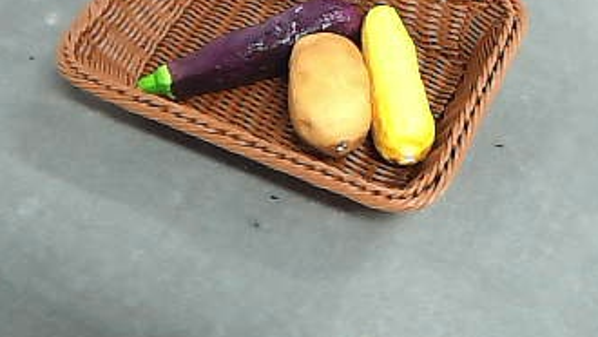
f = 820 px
teleop here, will the tan potato fit between the pads at 3 cm open?
No
teleop here, will the yellow vegetable seen at x=401, y=122 fit between the pads at 6 cm open?
Yes
Checking: how far is the eggplant from my camera right now?
It's about 58.5 cm away.
How far would I have to move to get from the eggplant seen at x=249, y=55 to the tan potato seen at x=328, y=87 in a straight line?
Just about 7.6 cm.
